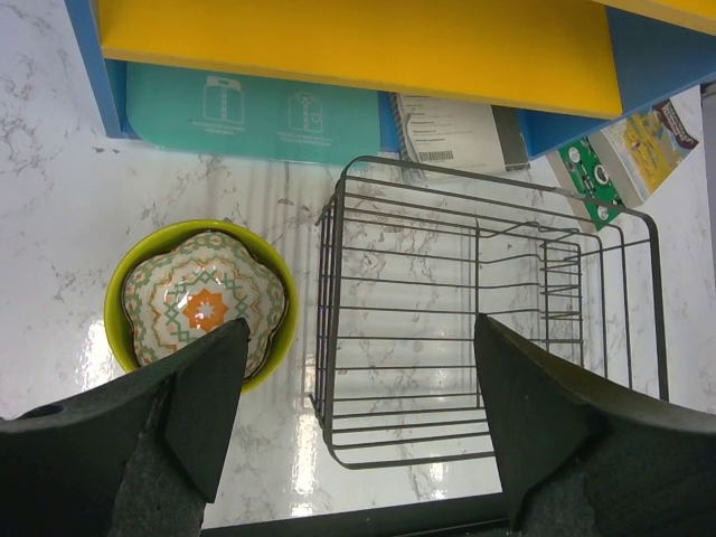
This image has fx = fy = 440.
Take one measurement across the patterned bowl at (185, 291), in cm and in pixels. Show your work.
Real size ≈ 9.7 cm
Edges: (124, 290), (283, 312)
Apparent size = √((283 − 124)² + (312 − 290)²) = 161 px
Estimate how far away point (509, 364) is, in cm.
11.1
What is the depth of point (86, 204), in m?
0.377
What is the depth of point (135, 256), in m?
0.266
